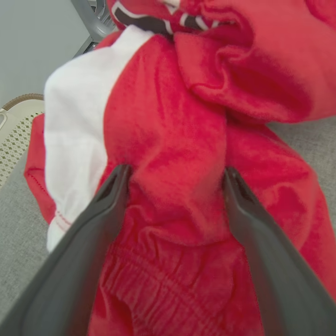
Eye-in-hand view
<question>Which is farther from the spot the photo was taken from, pixel [52, 48] or pixel [1, 21]?</question>
<answer>pixel [52, 48]</answer>
<question>At what distance from the camera does pixel [69, 23] appear? No need to be exact.</question>
<answer>54 cm</answer>
<question>Pixel [44, 60]: less than 30 cm from camera?</question>
<answer>no</answer>
<question>Report the point-to-point distance between pixel [69, 23] and pixel [44, 60]. No need to be exact.</question>
<answer>11 cm</answer>
